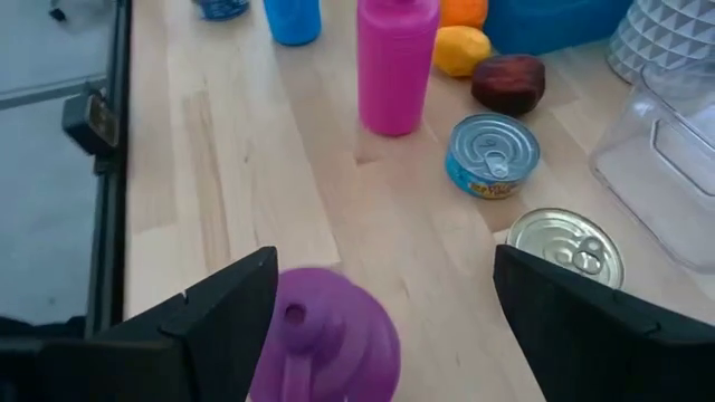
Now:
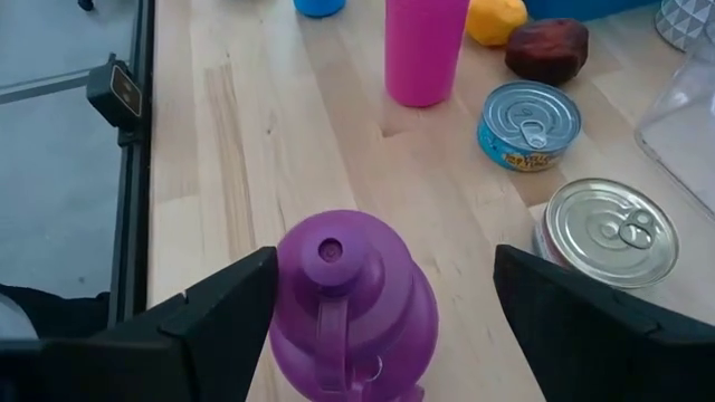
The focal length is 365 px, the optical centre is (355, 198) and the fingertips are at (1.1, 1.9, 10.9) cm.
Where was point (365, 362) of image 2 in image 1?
[330, 401]
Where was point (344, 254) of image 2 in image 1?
[307, 318]
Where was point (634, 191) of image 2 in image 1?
[585, 220]
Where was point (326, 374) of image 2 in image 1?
out of view
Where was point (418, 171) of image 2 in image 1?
[390, 198]
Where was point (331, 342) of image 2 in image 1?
[295, 394]
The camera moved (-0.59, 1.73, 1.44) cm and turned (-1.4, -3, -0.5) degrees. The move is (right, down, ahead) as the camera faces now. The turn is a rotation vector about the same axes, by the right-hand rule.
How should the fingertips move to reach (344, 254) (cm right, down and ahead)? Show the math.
Same point in image 1: (307, 318)
Lens distortion: small
Corrected for the turn = (307, 318) rotated by (1.4, 3, 0.5) degrees = (326, 307)
Parallax in y = 307 - 254 = 53 px
Pixels from centre = 307 - 198 = 109 px
Depth = (focal length · move down - pixels from centre · move ahead) / parallax = (365 · 1.73 - 109 · 1.44) / 53 = (631.45 - 156.96) / 53 = 474.49 / 53 = 9.0 cm
Right of the camera = (x - centre x) · depth / focal length = (344 - 355) · 9.0 / 365 = -0.3 cm
Down from the camera = (y - centre y) · depth / focal length = (254 - 198) · 9.0 / 365 = 1.4 cm
Offset = (right, down, depth) - fingertips = (-0.3, 1.4, 9.0) - (1.1, 1.9, 10.9) = (-1.4, -0.5, -1.9) cm
Would closing now pinch that exact spot? maybe
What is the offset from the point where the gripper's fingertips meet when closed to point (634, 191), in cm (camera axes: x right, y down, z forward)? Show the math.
Same point in image 1: (585, 220)
Lens distortion: small
Corrected for the turn = (585, 220) rotated by (1.4, 3, 0.5) degrees = (612, 214)
Parallax in y = 214 - 191 = 23 px
Pixels from centre = 214 - 198 = 16 px
Depth = (focal length · move down - pixels from centre · move ahead) / parallax = (365 · 1.73 - 16 · 1.44) / 23 = (631.45 - 23.04) / 23 = 608.41 / 23 = 26.5 cm
Right of the camera ≈ 20.5 cm
Down from the camera ≈ -0.5 cm
Offset = (right, down, depth) - fingertips = (20.5, -0.5, 26.5) - (1.1, 1.9, 10.9) = (19.4, -2.4, 15.6) cm
Would closing now pinch that exact spot? no
